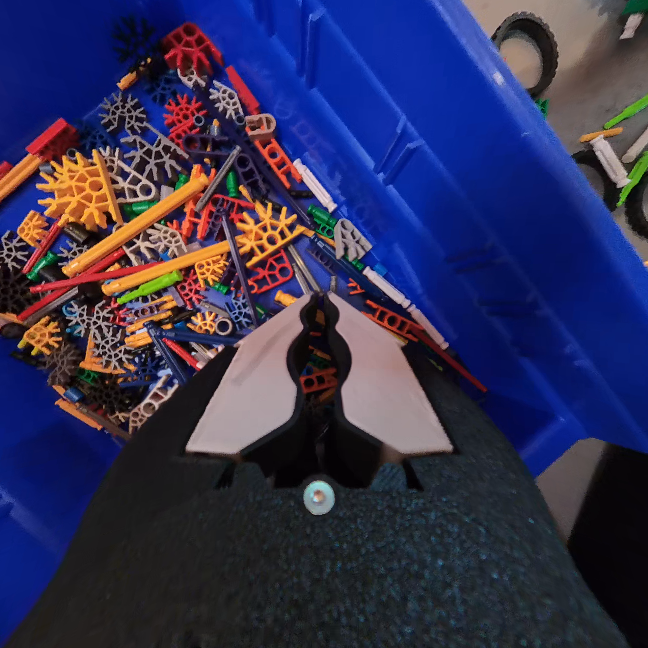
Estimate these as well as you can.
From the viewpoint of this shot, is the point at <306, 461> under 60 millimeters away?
no
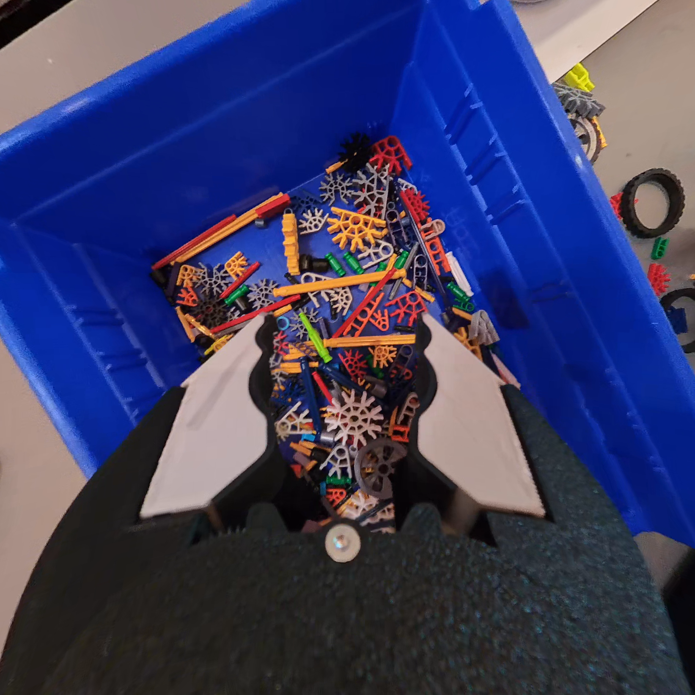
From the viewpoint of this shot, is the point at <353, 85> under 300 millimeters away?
yes
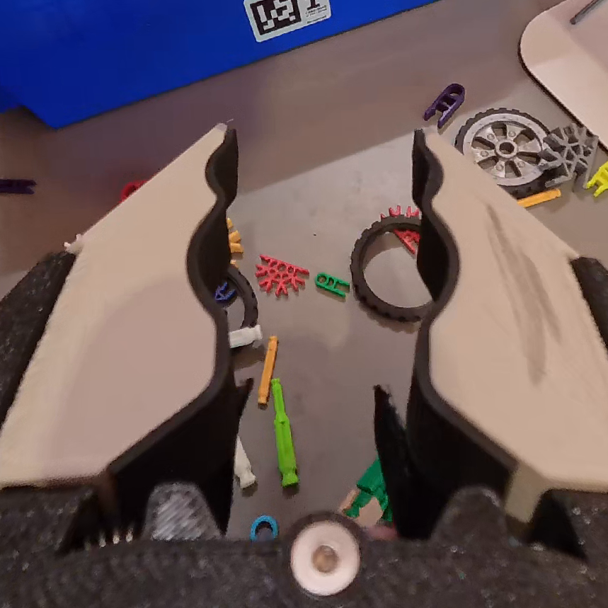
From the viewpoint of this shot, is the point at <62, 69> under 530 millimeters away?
yes
